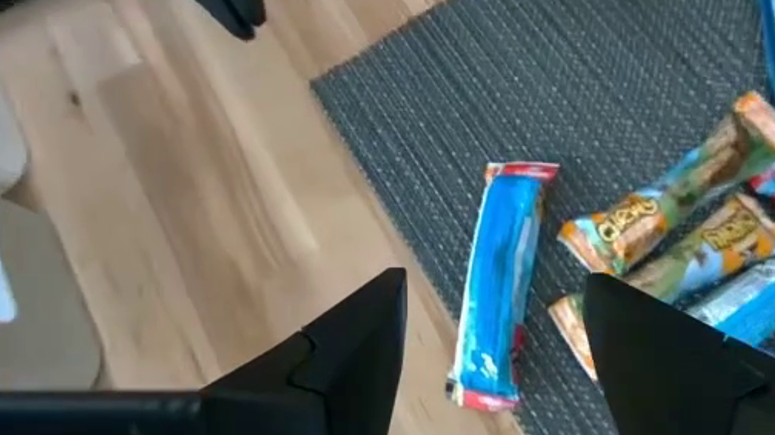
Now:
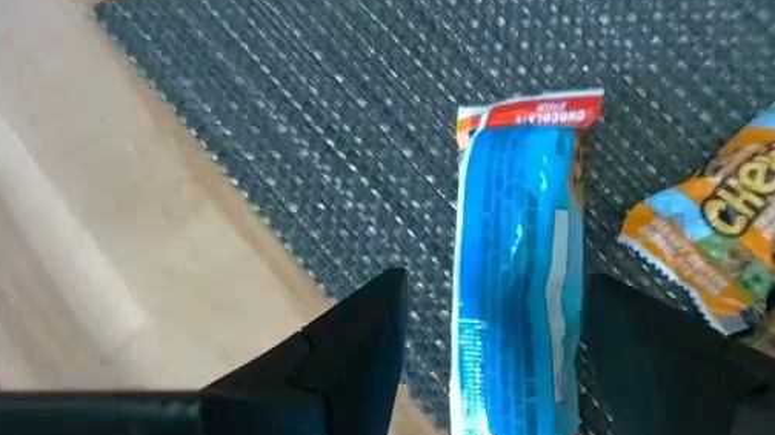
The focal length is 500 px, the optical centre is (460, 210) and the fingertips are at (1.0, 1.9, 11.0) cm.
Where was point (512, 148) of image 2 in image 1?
[511, 185]
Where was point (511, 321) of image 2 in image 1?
[496, 265]
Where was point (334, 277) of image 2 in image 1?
[413, 237]
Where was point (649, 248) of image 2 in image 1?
[572, 245]
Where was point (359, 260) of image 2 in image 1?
[427, 230]
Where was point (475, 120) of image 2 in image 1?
[496, 170]
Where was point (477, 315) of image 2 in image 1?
[481, 259]
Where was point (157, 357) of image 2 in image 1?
[320, 266]
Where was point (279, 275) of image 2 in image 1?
[384, 232]
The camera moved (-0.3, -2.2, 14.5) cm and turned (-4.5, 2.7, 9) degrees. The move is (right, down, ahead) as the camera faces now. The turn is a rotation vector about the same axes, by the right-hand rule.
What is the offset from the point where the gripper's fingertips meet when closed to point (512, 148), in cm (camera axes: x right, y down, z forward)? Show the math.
In image 1: (511, 185)
Lens distortion: small
Without the rotation = (511, 185) rotated by (4.5, -2.7, -9) degrees = (480, 140)
Shift in x = 480 - 512 = -32 px
Pixels from centre = 480 - 460 = 20 px
Depth = (focal length * move right - pixels from centre * move ahead) / shift = (500 * (-0.3) - 20 * 14.5) / (-32) = (-150 - 290) / (-32) = -440 / (-32) = 13.8 cm
Right of the camera = (x - centre x) * depth / focal length = (512 - 460) * 13.8 / 500 = 1.4 cm
Down from the camera = (y - centre y) * depth / focal length = (148 - 210) * 13.8 / 500 = -1.7 cm
Offset = (right, down, depth) - fingertips = (1.4, -1.7, 13.8) - (1.0, 1.9, 11.0) = (0.4, -3.6, 2.8) cm
Between the fingers? no
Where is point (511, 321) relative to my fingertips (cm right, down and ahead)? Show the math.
In image 1: (496, 265)
Lens distortion: small
Without the rotation = (496, 265) rotated by (4.5, -2.7, -9) degrees = (477, 221)
Shift in y = 221 - 321 = -100 px
Pixels from centre = 221 - 210 = 11 px
Depth = (focal length * move down - pixels from centre * move ahead) / shift = (500 * (-2.2) - 11 * 14.5) / (-100) = (-1100 - 159.5) / (-100) = -1259.5 / (-100) = 12.6 cm
Right of the camera = (x - centre x) * depth / focal length = (511 - 460) * 12.6 / 500 = 1.3 cm
Down from the camera = (y - centre y) * depth / focal length = (321 - 210) * 12.6 / 500 = 2.8 cm
Offset = (right, down, depth) - fingertips = (1.3, 2.8, 12.6) - (1.0, 1.9, 11.0) = (0.3, 0.9, 1.6) cm
Between the fingers? maybe
